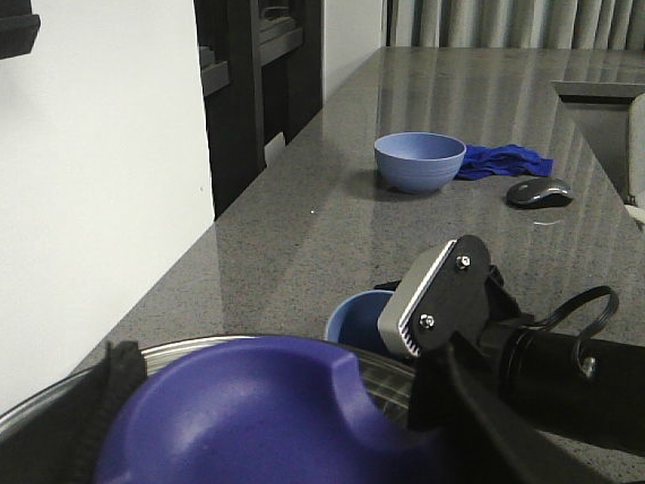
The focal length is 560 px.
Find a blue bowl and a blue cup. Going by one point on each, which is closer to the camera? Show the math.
Blue bowl: pixel (416, 162), depth ≈ 83.7 cm
Blue cup: pixel (352, 326), depth ≈ 42.3 cm
Depths: 42.3 < 83.7
Closer: blue cup
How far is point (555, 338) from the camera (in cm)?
31.3
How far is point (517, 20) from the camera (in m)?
2.11
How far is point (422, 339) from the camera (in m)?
0.30
